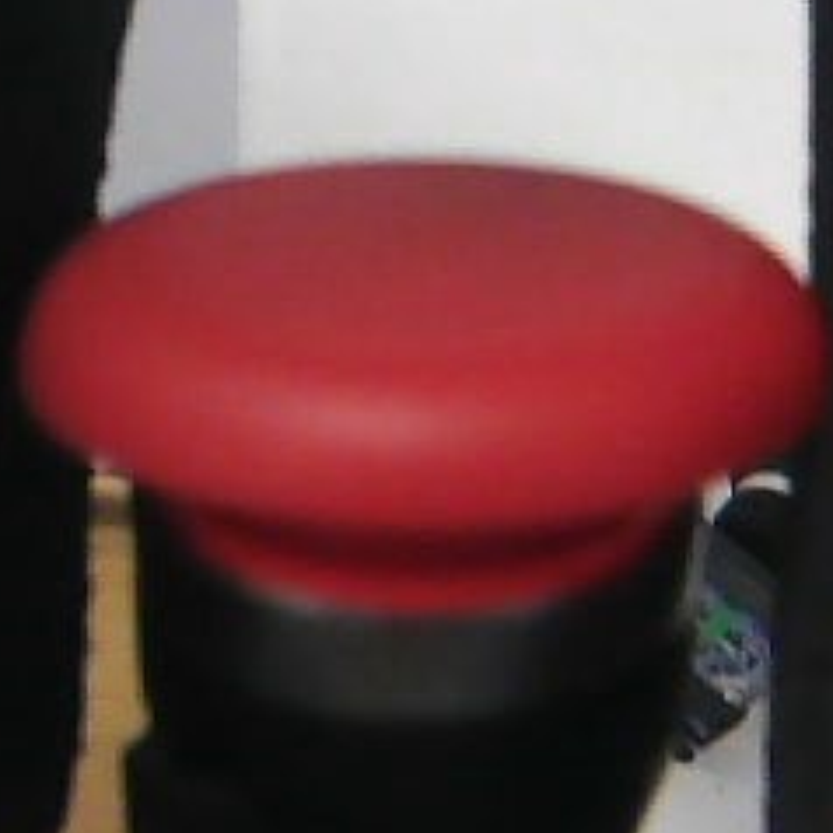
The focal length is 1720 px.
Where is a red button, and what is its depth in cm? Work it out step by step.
Pixel: (404, 379)
Endpoints: (26, 383), (824, 383)
Apparent size = 824 - 26 = 798 px
Actual size ≈ 3.5 cm
Distance from the camera = focal length · actual size / apparent size = 1720 · 3.5 / 798 = 7.5 cm
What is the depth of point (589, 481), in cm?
6.9
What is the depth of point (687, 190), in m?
0.486
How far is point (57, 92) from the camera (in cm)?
8.1
